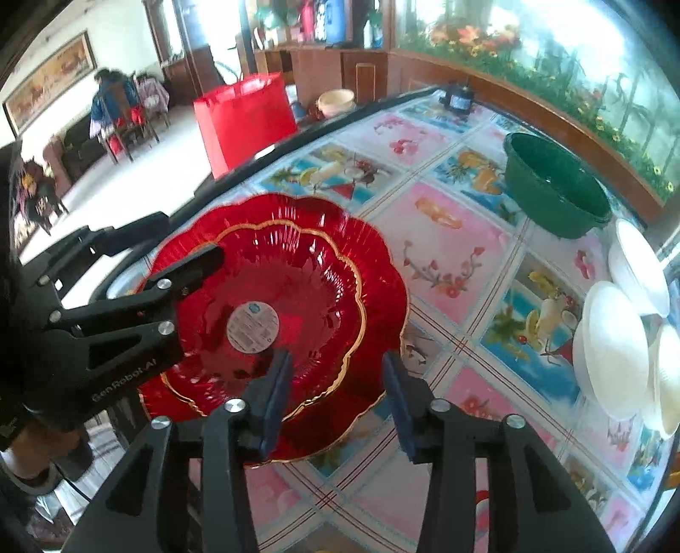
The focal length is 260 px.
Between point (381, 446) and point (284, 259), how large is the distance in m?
0.15

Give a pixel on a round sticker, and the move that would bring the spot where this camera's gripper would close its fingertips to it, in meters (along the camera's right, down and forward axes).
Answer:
(253,326), offset (-0.063, -0.008, 0.057)

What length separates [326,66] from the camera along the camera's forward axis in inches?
40.79

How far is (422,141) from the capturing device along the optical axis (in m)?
0.32

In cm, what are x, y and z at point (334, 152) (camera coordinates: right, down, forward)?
(-0.3, -17.8, 31.1)

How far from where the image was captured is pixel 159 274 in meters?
0.10

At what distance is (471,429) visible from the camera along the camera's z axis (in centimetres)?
6.2

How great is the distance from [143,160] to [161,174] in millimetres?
664

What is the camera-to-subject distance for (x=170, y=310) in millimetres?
99

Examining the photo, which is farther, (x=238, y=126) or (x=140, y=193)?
(x=140, y=193)

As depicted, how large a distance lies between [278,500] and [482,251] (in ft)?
0.87

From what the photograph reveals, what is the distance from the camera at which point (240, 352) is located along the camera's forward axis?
176 mm

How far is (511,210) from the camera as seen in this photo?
0.821ft

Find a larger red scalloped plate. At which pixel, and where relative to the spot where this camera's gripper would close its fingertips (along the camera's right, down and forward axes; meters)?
(383, 306), offset (0.026, -0.026, 0.025)

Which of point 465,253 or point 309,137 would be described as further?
point 309,137

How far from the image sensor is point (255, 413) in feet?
0.24

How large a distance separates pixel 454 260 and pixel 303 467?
20.6 centimetres

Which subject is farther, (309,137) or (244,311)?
(309,137)

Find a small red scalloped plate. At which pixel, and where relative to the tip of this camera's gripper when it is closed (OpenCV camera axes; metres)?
(298, 298), offset (-0.030, -0.029, 0.064)

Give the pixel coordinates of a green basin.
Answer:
[557, 196]

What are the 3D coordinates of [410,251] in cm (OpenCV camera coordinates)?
(6.5, -3.3, 22.5)
